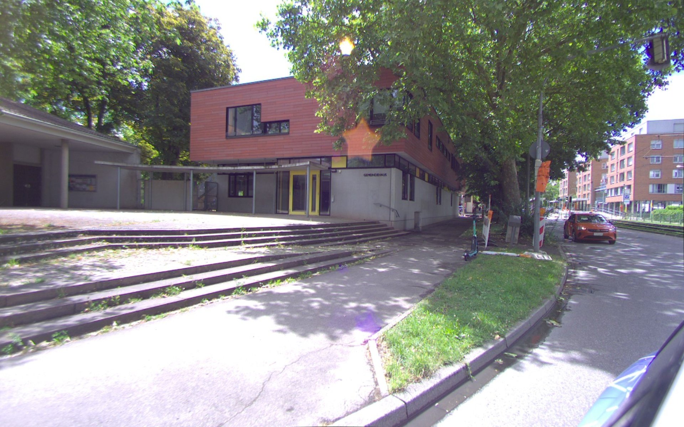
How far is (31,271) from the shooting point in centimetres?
484

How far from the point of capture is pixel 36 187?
2187 cm

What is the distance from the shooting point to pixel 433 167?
84.2 ft

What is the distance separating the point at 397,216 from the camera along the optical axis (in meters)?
18.5

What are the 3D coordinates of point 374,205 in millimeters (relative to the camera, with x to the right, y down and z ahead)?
(1934, -187, 18582)

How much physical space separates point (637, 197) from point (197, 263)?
88.4 m

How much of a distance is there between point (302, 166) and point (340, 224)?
5.23m

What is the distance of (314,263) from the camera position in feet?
25.1

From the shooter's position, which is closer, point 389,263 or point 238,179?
point 389,263

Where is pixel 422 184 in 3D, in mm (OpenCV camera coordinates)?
(6005, -1711, 24907)

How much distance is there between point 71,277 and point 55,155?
78.7 feet

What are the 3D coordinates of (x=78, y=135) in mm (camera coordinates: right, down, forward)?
(-13711, -3789, 18708)

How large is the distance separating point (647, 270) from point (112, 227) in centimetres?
1316

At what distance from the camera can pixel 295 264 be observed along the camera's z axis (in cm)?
729

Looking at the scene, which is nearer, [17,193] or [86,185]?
[17,193]

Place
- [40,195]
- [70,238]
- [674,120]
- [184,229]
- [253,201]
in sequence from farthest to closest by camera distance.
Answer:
1. [674,120]
2. [40,195]
3. [253,201]
4. [184,229]
5. [70,238]

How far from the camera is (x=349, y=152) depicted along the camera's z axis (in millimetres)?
18563

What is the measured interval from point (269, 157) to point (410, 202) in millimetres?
8939

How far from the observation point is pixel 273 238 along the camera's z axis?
32.7 ft

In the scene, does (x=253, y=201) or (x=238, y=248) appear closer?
(x=238, y=248)

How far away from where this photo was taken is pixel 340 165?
63.8 feet

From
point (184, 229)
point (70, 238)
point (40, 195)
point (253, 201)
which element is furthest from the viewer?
point (40, 195)

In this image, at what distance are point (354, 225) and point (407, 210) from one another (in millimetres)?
6573
